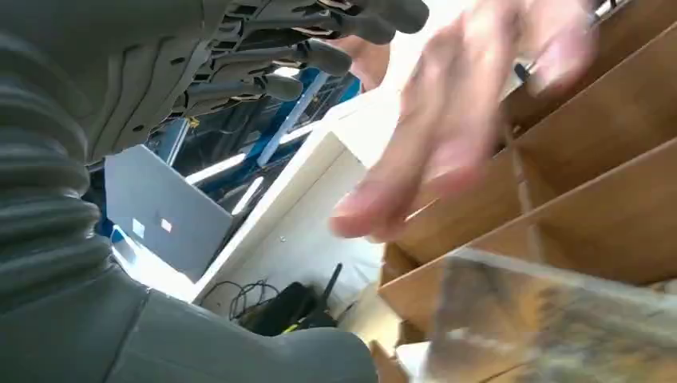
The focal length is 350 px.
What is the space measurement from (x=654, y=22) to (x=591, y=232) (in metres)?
0.106

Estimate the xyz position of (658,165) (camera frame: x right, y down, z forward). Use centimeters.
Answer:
(10.2, -1.0, 11.1)

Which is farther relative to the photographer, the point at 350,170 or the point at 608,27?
the point at 350,170

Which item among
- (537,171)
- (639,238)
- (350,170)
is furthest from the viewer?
(350,170)

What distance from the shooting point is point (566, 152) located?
0.168 meters

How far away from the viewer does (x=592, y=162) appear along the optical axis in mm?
165

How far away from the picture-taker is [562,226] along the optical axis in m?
0.136

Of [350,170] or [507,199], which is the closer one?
[507,199]

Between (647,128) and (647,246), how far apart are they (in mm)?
57

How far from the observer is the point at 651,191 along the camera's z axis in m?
0.116

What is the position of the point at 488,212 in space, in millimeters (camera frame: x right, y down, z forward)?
(81, 9, 195)

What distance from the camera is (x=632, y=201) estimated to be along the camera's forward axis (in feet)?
0.393

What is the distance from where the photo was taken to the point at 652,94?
0.142 meters

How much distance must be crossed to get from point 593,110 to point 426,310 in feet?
0.423

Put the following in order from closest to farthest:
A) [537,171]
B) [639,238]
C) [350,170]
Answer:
[639,238]
[537,171]
[350,170]

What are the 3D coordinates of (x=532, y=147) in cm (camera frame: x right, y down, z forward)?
(9.5, -2.5, 17.4)

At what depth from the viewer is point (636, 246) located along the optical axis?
127mm

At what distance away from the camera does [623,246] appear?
129 millimetres

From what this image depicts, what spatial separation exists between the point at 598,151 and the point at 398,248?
124mm

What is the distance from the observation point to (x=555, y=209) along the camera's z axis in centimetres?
13.4

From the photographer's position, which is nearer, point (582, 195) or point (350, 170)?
point (582, 195)

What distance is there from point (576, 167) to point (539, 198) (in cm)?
2.9
